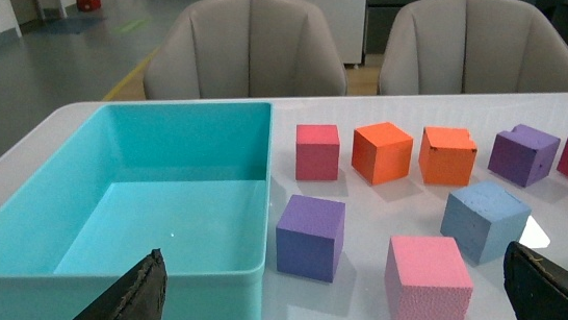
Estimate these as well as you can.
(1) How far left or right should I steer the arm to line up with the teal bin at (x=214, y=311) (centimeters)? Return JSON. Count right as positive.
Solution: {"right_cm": -6.4}
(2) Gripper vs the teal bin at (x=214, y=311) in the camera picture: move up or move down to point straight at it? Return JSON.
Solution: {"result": "down"}
